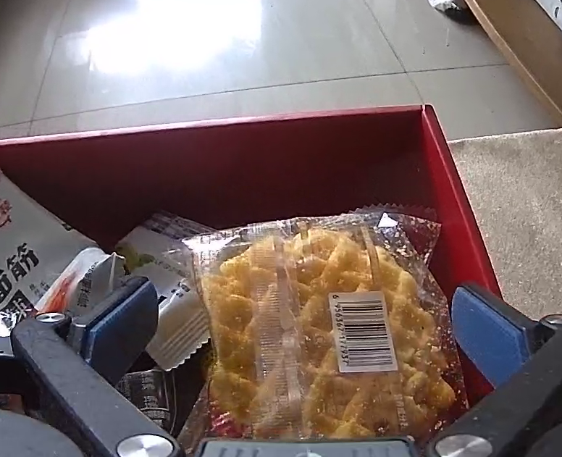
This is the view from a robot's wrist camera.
What is the distance between point x=189, y=215 and point x=19, y=117, measured point to point?
a) 17.9 centimeters
b) 33.8 centimeters
c) 9.5 centimeters
d) 63.8 centimeters
Answer: d)
Is point x=484, y=411 nearer to the point the photo was taken from than point x=19, y=117?
a) No
b) Yes
Answer: b)
Estimate, in the real 3D scene, the distance from point x=484, y=411 to point x=479, y=99.
a) 162.8 centimeters
b) 76.4 centimeters
Answer: b)
What's the 3D distance point x=219, y=395 to point x=395, y=221?
a) 2.6 centimeters
b) 4.7 centimeters
c) 8.4 centimeters
d) 1.4 centimeters
Answer: c)
Report the depth value at point x=219, y=395.
a) 53.9 centimeters
b) 14.7 centimeters
c) 28.1 centimeters
d) 7.7 centimeters
Answer: b)
what is distance of point x=395, y=221 to the camera
a) 26.8 centimeters
b) 55.9 centimeters
c) 38.7 centimeters
d) 18.5 centimeters
Answer: d)
which one is more distant point x=189, y=215 or point x=134, y=26
a) point x=134, y=26
b) point x=189, y=215
Answer: a)
